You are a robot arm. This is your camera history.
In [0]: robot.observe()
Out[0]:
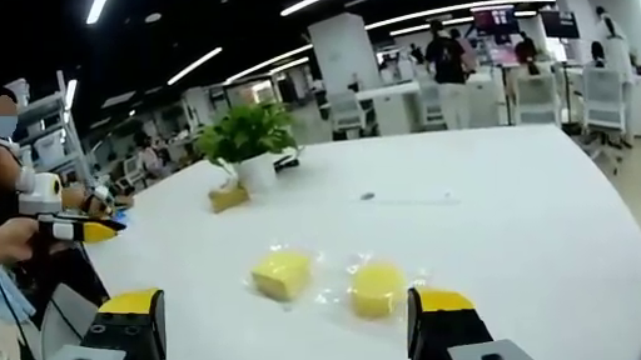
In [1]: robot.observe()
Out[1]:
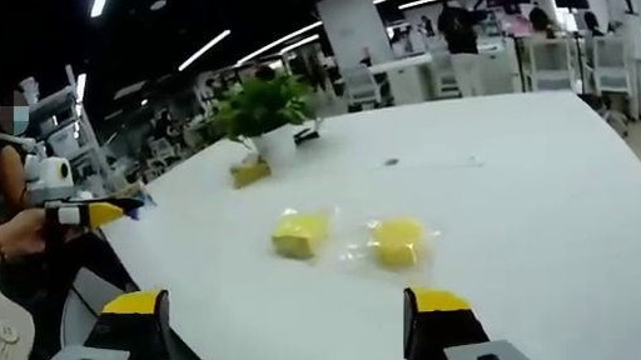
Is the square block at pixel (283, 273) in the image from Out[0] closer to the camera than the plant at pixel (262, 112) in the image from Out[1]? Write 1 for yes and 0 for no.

1

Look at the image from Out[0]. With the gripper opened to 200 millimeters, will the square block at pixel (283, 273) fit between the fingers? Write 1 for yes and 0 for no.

1

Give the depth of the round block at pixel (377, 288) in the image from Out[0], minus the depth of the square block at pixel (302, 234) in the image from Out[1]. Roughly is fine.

-115 millimeters

